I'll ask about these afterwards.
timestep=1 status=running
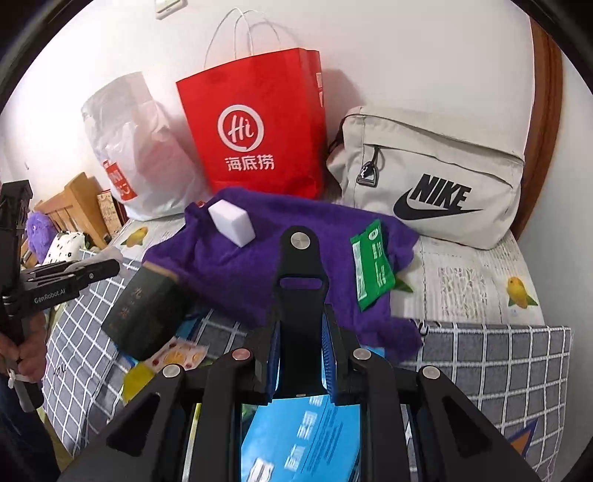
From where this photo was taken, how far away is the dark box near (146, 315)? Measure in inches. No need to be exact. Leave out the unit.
8
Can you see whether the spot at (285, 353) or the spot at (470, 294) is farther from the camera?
spot at (470, 294)
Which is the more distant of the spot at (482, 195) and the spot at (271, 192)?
spot at (271, 192)
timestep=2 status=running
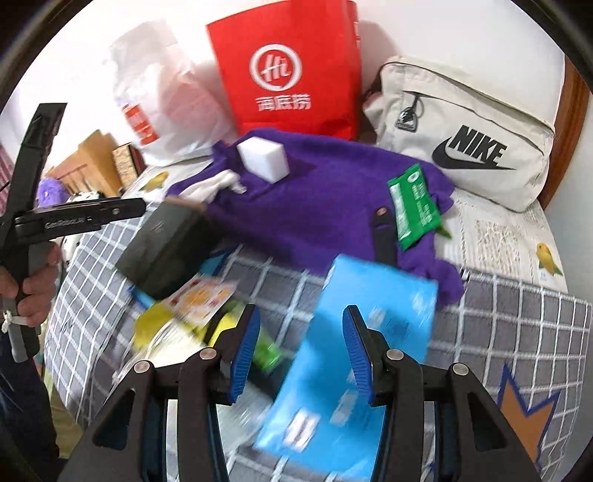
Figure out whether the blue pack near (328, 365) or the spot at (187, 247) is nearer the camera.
blue pack near (328, 365)
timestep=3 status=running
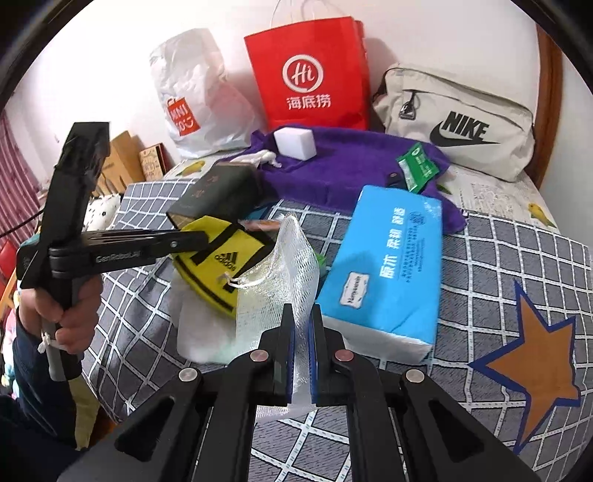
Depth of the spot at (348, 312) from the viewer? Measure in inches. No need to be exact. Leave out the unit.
6
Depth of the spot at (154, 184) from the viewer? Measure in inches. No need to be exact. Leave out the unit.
17
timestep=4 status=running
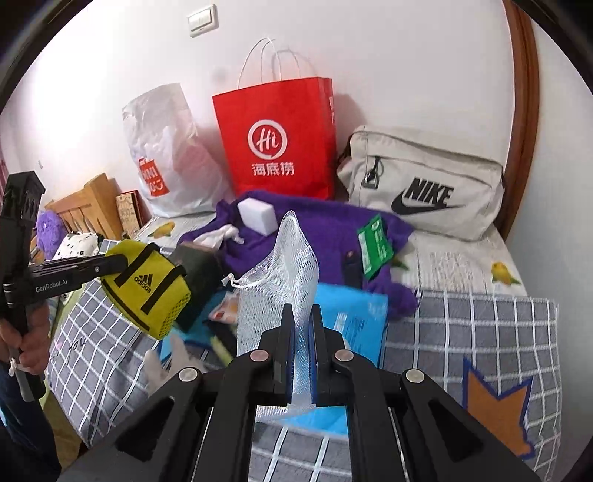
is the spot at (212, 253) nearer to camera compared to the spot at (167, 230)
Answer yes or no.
Yes
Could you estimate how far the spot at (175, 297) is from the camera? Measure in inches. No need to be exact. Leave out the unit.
7
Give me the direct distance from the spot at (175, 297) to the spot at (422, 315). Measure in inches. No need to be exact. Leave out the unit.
11
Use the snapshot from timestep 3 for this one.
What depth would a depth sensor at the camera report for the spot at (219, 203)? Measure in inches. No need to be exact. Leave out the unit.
10
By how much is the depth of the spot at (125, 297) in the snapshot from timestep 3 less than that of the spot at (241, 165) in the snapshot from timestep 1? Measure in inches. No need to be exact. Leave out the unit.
5
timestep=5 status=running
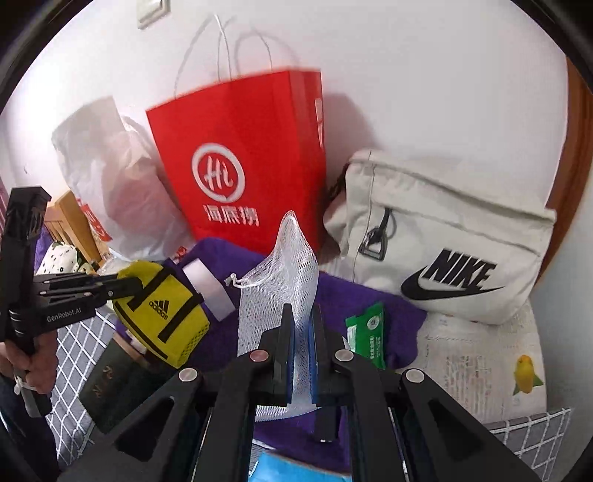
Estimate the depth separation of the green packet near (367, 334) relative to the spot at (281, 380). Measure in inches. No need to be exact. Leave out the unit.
7
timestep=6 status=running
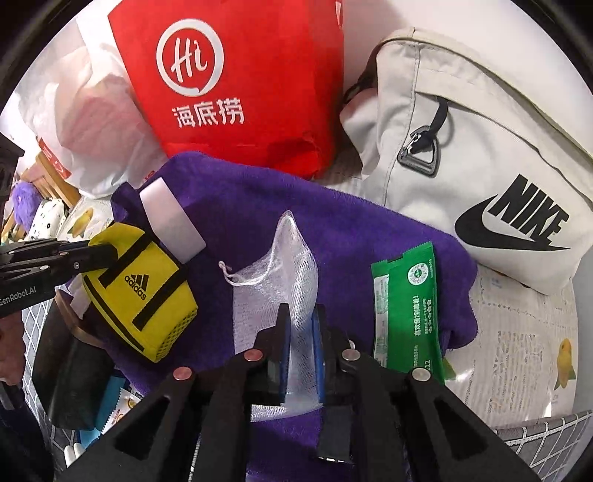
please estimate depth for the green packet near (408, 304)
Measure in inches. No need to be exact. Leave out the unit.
6
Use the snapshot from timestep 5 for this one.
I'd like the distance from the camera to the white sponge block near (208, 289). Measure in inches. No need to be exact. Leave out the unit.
10
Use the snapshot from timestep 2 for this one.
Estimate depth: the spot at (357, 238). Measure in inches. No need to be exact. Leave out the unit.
10
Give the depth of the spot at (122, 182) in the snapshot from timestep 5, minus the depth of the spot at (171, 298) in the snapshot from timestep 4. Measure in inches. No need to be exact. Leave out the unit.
3
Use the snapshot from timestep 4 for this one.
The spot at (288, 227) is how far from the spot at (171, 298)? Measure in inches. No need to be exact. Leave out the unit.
5
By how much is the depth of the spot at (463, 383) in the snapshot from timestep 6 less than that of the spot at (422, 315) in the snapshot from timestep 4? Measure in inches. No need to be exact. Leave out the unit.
5
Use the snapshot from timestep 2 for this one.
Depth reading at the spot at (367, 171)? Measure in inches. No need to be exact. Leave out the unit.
13
